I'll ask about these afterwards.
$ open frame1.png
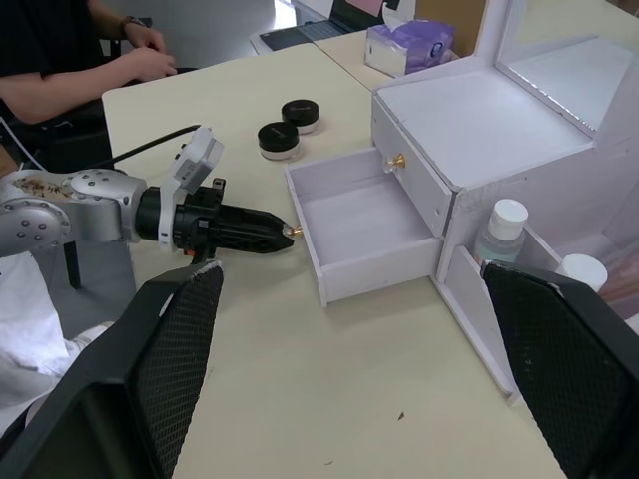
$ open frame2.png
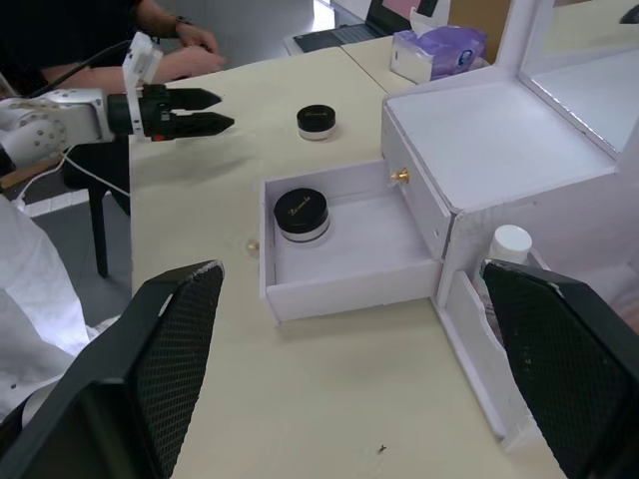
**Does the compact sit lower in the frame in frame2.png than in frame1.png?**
yes

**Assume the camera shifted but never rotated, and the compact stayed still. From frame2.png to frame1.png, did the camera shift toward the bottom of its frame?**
yes

